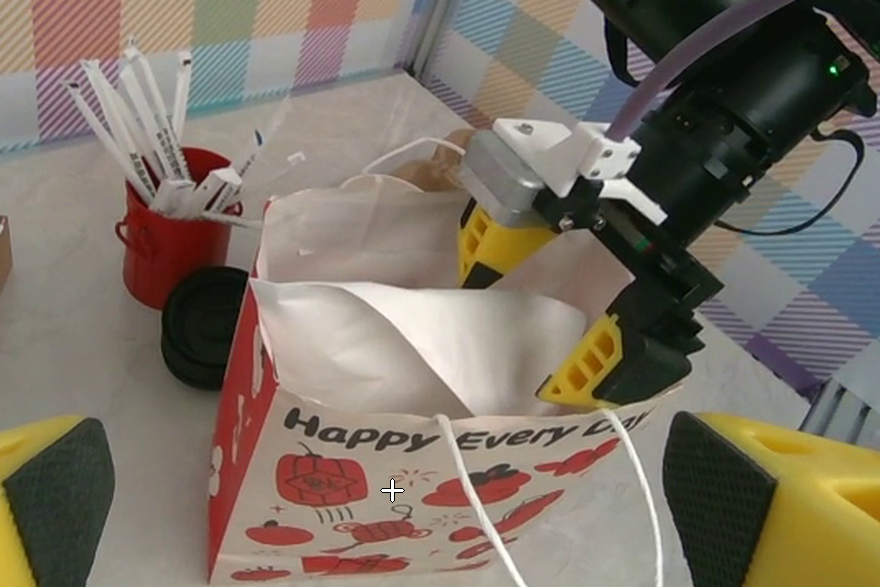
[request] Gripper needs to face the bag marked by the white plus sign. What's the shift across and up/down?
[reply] 0.5 cm to the right, 20.9 cm down
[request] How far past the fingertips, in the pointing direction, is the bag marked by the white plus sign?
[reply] 16.8 cm
